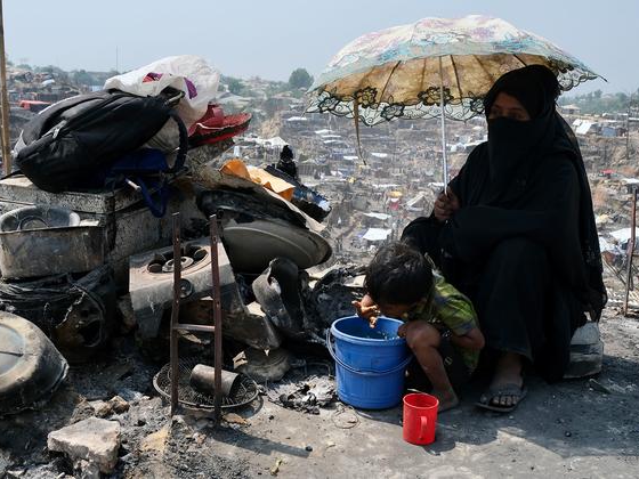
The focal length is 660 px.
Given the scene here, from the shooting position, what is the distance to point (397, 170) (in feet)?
160

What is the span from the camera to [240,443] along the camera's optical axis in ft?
8.77

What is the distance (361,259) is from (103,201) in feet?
68.4

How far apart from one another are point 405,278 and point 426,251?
3.14 ft

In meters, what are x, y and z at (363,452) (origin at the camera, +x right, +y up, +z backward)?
(0.18, -0.85, -2.65)

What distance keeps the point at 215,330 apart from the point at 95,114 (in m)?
1.53

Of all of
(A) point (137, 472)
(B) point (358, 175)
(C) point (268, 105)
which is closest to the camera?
(A) point (137, 472)

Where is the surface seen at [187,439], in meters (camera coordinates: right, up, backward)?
(-0.53, -0.81, -2.66)

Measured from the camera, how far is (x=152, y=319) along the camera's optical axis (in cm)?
312

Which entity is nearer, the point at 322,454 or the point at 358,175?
the point at 322,454

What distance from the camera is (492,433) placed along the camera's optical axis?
2806 mm

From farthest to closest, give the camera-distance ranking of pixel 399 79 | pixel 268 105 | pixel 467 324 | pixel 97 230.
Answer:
1. pixel 268 105
2. pixel 399 79
3. pixel 97 230
4. pixel 467 324

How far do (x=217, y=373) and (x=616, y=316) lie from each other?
326cm

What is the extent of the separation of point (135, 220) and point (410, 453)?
2073 mm

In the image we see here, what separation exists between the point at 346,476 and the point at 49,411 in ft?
4.26

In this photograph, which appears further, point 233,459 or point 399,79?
point 399,79

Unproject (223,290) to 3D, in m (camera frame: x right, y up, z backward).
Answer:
(-0.46, -0.24, -3.17)

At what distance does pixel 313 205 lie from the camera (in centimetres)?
443

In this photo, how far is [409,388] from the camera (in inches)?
124

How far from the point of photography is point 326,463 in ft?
8.43

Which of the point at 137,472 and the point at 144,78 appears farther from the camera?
the point at 144,78

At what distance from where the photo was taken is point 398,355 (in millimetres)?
2917

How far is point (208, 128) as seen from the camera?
4316 mm
